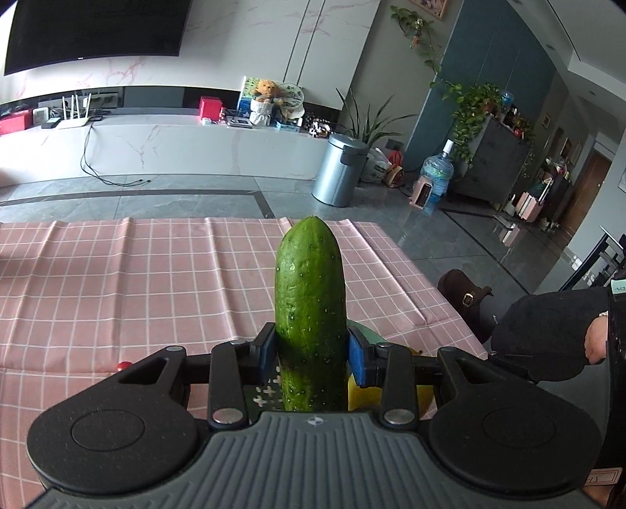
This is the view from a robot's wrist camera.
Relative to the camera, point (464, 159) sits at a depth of 2340mm.
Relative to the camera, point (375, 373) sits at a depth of 97mm.
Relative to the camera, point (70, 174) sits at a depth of 1164mm.
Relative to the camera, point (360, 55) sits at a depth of 1669mm.
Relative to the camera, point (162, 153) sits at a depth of 1388mm.
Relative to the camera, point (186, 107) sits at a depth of 1529mm.
